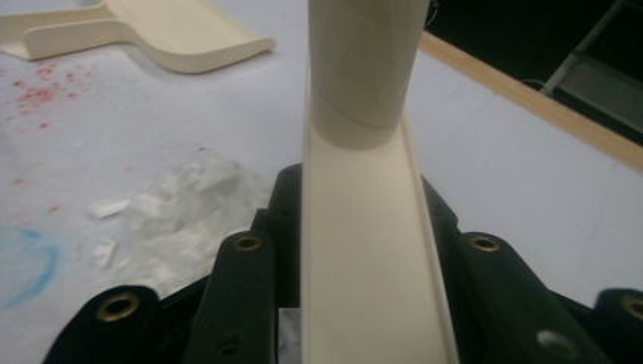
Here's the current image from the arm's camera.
Q: How far off is pixel x=466, y=207 from whoever took this picture (centimetres)?
A: 22.5
Q: For my depth test, please say which of pixel x=102, y=137 and pixel x=501, y=137 is the farther object.
A: pixel x=501, y=137
Q: depth from camera for pixel x=134, y=281
In centimetres, please.
A: 15.5
Q: Estimate how far from the lens pixel x=188, y=203 is. In centimetres, please.
A: 18.7
Q: What's the length of the vector from pixel x=102, y=137 to pixel x=188, y=203 (centimetres)?
A: 7.9
Q: how far between pixel x=134, y=281 and pixel x=466, y=207
In centimetres, please.
A: 20.3
Q: Pixel x=469, y=272 or pixel x=250, y=17: which one is nearer the camera?
A: pixel x=469, y=272
